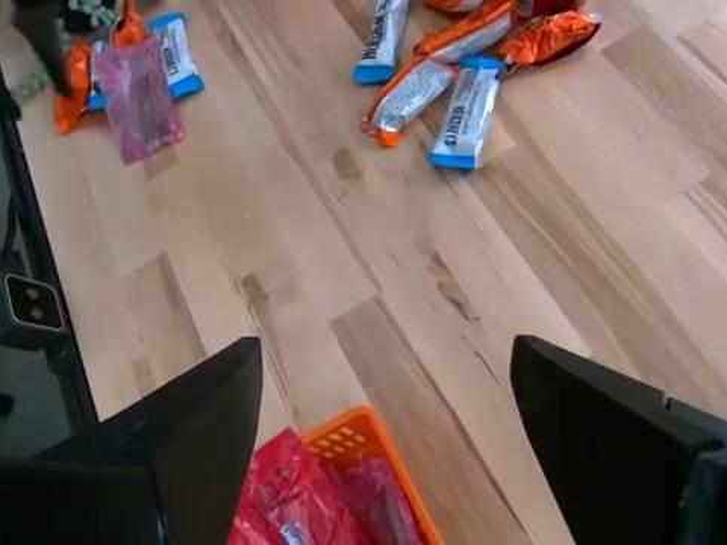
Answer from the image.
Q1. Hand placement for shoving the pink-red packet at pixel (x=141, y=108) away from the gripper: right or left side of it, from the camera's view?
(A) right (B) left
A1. (A) right

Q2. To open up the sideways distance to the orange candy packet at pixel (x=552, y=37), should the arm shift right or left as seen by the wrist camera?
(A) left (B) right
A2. (A) left

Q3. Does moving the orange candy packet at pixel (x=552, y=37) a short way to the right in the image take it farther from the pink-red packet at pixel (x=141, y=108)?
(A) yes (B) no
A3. (A) yes

